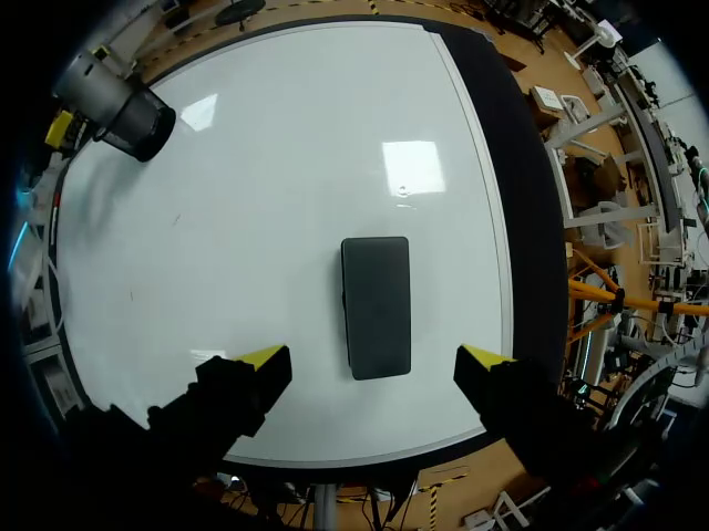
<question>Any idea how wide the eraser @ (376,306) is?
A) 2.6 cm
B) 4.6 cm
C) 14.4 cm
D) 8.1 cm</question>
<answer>B</answer>
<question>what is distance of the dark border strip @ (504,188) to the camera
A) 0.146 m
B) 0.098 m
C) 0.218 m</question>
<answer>C</answer>
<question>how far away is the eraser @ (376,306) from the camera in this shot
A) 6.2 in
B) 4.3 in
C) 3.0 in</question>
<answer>A</answer>
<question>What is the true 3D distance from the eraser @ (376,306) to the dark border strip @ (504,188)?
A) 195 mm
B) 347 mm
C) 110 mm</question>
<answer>A</answer>
